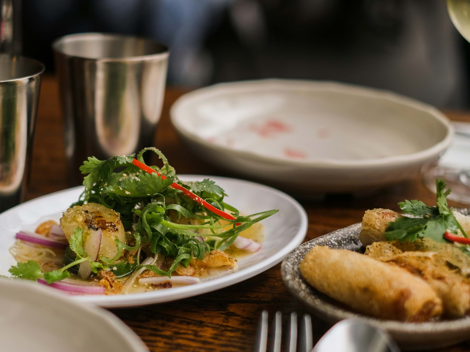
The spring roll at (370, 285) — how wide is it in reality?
Approximately 2.7 cm.

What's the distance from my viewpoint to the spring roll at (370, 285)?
Roughly 41.6 cm from the viewpoint.

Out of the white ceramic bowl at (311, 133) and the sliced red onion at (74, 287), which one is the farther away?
The white ceramic bowl is the more distant one.

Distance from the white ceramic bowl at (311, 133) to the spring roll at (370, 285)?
Approximately 33.6 cm.

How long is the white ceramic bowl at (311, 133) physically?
Roughly 23.9 cm.

